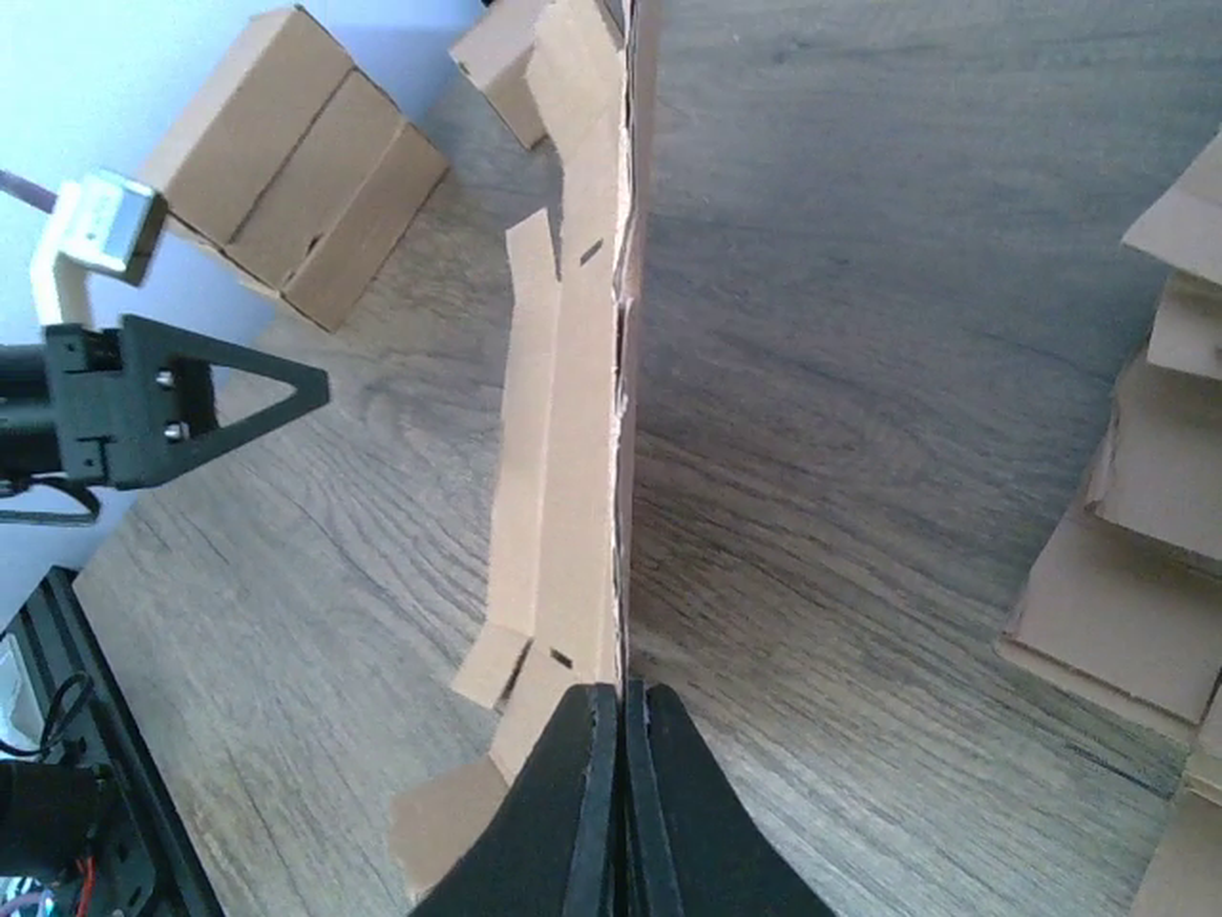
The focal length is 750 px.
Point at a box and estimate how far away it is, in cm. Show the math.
Location: (291, 170)
Endpoints: (227, 262), (366, 77)
Span in pixels = sqrt((366 - 227)^2 + (262 - 77)^2) = 231 px
Physical span: about 18.1 cm
Distance from the camera = focal length * physical span / span in pixels = 750 * 18.1 / 231 = 58.8 cm
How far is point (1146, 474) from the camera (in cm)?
25.0
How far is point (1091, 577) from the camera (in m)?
0.251
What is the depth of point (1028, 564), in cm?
27.7
